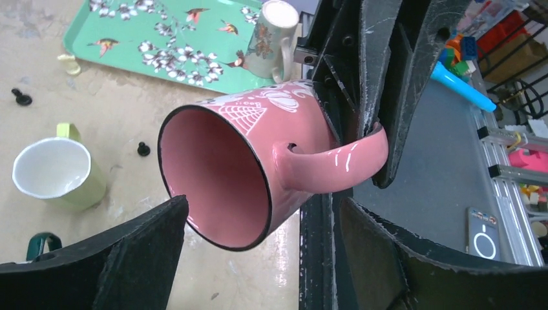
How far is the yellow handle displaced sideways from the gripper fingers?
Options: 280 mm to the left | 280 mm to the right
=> 280 mm to the left
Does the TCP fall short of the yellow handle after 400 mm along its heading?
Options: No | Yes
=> No
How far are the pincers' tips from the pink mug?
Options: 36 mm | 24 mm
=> 36 mm
